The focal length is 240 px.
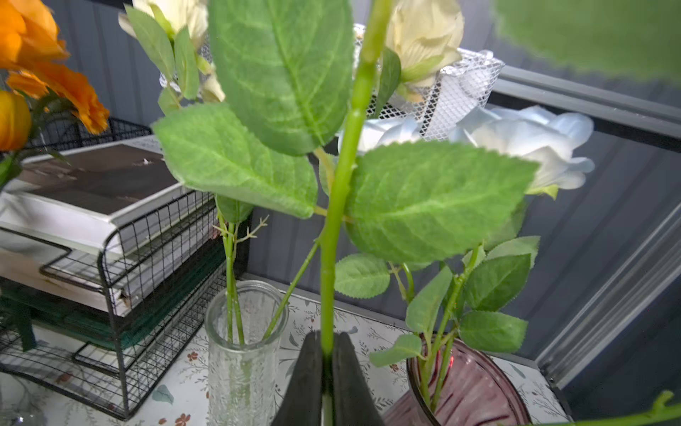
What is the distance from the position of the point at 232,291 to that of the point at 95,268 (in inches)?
5.10

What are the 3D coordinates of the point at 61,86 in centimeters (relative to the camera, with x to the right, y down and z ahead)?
(-26.1, -11.0, 23.1)

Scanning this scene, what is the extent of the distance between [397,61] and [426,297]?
0.18 meters

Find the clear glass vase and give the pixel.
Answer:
(239, 368)

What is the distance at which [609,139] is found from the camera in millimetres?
350

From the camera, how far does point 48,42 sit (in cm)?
18.0

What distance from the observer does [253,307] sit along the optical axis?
0.27 metres

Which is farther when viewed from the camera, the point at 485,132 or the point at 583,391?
the point at 583,391

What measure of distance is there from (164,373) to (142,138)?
0.35m

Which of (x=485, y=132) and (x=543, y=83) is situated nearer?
(x=485, y=132)

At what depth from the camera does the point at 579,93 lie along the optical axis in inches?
12.20

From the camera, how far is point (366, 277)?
19.7 centimetres

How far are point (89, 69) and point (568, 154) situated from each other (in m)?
0.70

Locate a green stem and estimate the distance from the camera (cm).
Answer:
[333,239], 7.2 cm

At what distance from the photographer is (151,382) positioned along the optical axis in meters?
0.34

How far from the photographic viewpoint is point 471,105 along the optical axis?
25.9 centimetres

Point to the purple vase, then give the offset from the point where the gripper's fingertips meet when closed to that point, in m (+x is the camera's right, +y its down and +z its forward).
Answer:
(472, 388), offset (0.130, 0.107, 0.130)

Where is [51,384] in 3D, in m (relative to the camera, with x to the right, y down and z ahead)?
(-0.361, 0.214, 0.308)

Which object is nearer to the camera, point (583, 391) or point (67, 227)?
point (67, 227)

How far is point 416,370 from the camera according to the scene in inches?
8.14
